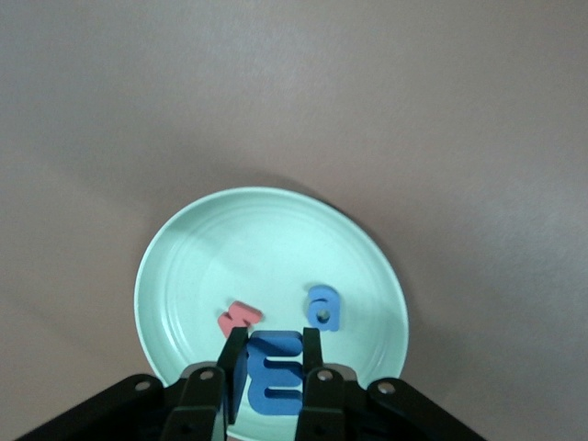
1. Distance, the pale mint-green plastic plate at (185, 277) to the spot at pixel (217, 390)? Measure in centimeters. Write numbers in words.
Eighteen centimetres.
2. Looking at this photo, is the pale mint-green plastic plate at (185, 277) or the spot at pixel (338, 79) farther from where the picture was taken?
The pale mint-green plastic plate at (185, 277).
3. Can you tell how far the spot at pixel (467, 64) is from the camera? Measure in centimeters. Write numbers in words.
Twenty-two centimetres.
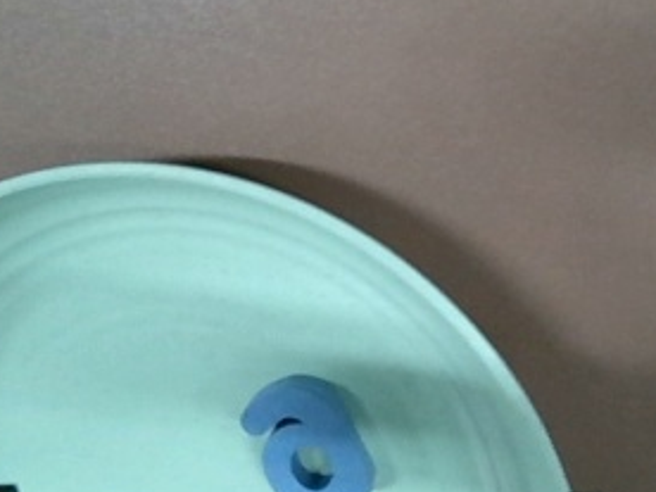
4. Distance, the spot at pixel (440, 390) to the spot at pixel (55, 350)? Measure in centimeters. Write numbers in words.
Ten centimetres.
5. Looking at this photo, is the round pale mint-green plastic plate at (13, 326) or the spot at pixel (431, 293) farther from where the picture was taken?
The round pale mint-green plastic plate at (13, 326).
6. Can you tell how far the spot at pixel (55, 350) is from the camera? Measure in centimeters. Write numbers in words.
Twenty-four centimetres.
